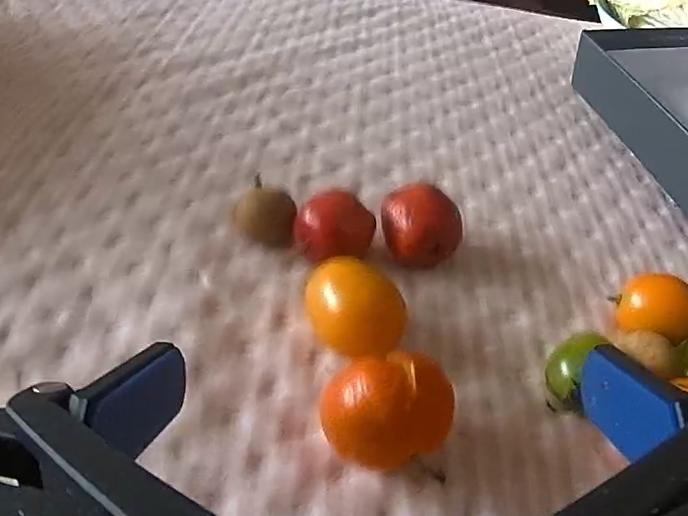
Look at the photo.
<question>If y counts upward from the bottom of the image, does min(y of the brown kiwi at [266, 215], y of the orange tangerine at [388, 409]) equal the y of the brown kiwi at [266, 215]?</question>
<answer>No</answer>
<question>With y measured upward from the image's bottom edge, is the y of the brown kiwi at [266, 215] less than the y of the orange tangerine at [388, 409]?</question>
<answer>No</answer>
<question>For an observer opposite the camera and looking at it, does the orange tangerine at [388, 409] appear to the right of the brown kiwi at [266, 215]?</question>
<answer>No</answer>
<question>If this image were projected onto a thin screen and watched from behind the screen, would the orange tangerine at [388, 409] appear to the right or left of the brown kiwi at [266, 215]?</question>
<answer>Left</answer>
